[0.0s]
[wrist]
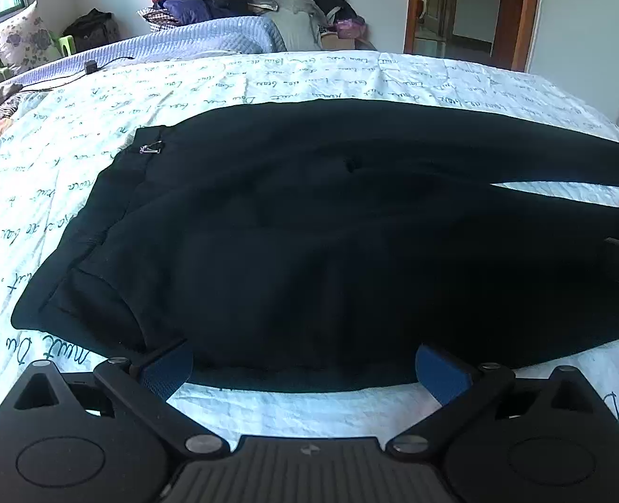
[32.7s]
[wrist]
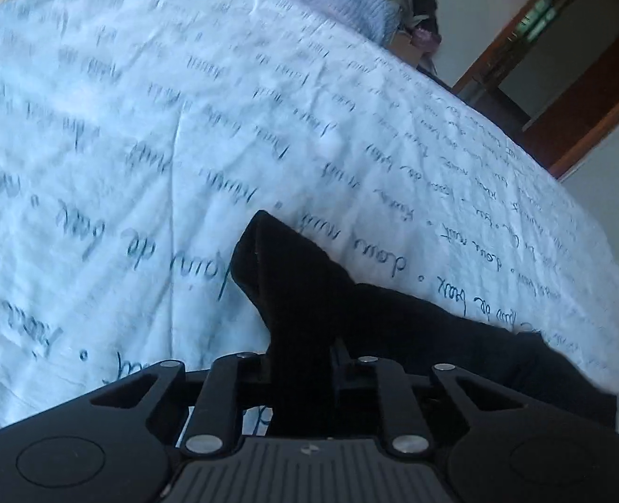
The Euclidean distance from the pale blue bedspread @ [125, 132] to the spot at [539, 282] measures forty-six centimetres.
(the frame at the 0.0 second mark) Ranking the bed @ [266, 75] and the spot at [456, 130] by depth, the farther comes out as the bed @ [266, 75].
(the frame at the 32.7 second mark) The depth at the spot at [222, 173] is twenty-four centimetres.
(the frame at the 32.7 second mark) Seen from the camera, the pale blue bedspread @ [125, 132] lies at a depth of twenty-two centimetres.
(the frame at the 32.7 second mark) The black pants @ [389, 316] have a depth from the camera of twenty-one centimetres.
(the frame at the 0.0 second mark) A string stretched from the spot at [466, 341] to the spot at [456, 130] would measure twenty-seven centimetres.
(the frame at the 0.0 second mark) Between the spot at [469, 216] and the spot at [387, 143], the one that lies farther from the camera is the spot at [387, 143].
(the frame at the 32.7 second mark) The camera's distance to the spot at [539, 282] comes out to thirty-seven centimetres.
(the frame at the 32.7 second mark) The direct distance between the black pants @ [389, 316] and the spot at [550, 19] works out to four hundred forty centimetres.
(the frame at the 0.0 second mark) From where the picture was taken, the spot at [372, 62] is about sixty centimetres away.
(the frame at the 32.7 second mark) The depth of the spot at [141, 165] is twenty-one centimetres.
